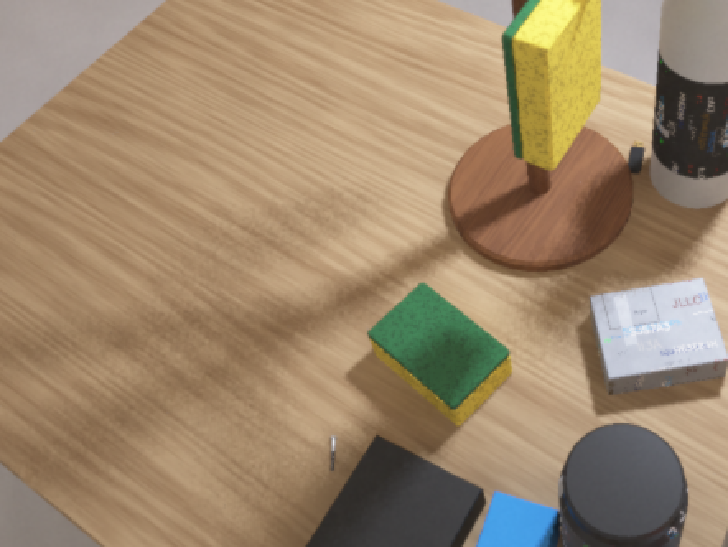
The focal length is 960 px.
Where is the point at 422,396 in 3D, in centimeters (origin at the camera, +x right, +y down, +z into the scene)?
(4.5, 9.3, 73.5)

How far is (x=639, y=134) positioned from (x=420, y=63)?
229mm

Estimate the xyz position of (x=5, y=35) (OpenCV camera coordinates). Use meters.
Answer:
(-0.758, -0.509, 2.108)

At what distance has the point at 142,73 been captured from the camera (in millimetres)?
992

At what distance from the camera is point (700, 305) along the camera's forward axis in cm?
69.6

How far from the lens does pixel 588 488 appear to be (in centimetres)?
55.2

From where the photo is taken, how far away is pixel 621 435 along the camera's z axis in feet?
1.85

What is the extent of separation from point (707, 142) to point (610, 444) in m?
0.27

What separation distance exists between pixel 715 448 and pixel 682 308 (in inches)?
4.07

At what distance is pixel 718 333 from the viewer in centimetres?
68.1

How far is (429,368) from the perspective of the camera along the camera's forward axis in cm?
70.7

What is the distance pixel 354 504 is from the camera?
0.67 meters

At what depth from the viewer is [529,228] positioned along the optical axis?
2.563 feet
